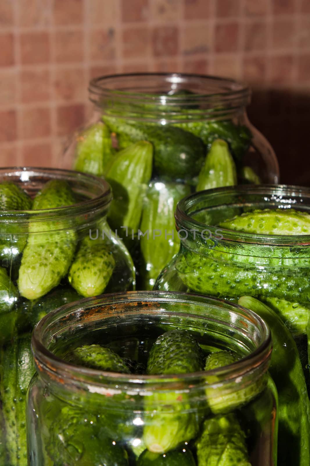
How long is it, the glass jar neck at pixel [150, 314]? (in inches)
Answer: 3.4 inches
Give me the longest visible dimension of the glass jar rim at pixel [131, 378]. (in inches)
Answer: 3.2 inches
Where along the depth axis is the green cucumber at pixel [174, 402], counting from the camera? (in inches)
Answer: 11.0 inches
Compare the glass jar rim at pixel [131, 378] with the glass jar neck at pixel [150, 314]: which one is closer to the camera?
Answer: the glass jar rim
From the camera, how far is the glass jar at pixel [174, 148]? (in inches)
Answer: 17.9 inches
